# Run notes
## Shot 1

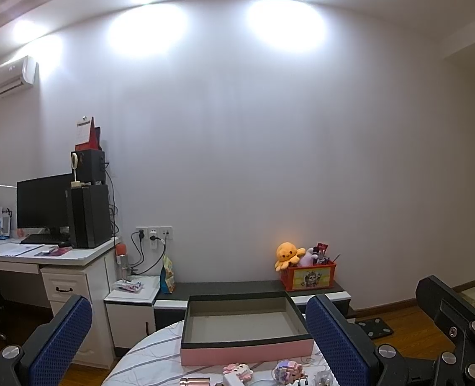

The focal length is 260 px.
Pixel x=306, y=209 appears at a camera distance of 1.6 meters.
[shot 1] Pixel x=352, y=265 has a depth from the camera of 1.7 meters.
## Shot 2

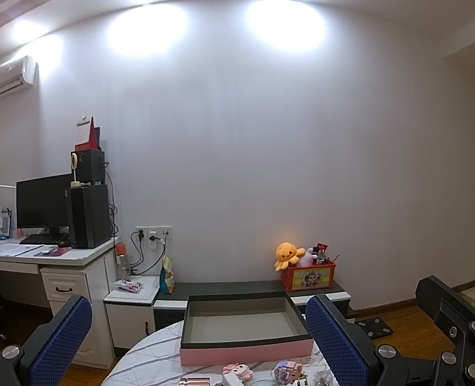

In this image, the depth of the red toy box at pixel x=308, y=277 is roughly 1.4 meters.
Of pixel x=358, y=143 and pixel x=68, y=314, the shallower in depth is pixel x=68, y=314.
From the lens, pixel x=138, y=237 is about 1.5 meters away.
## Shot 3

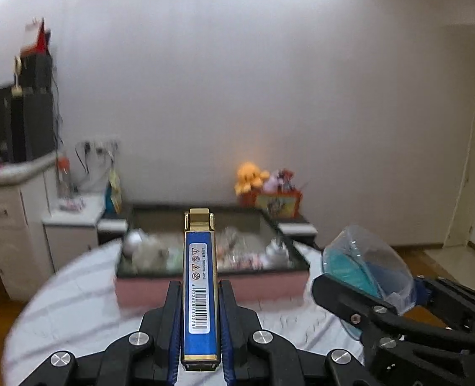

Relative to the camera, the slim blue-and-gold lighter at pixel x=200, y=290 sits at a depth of 0.1 meters.
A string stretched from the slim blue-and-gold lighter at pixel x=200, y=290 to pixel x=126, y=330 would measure 0.2 meters.
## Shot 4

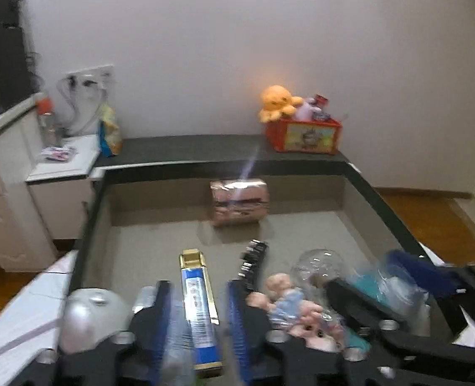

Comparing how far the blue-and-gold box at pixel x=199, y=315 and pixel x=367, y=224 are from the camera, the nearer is the blue-and-gold box at pixel x=199, y=315.
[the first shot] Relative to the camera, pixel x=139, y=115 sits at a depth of 1.5 meters.
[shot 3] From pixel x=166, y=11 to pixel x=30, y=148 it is 1.0 meters.
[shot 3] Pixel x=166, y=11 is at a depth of 1.1 meters.
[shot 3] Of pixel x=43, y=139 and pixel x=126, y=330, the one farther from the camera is pixel x=43, y=139.
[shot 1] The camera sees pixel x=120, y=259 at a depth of 1.4 meters.
